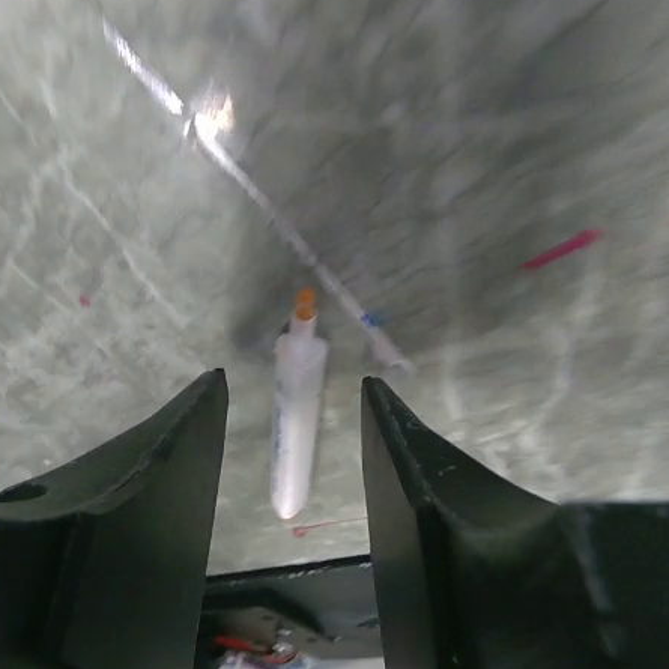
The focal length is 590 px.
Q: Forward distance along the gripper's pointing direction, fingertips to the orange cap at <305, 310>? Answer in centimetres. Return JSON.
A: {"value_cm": 0.9}
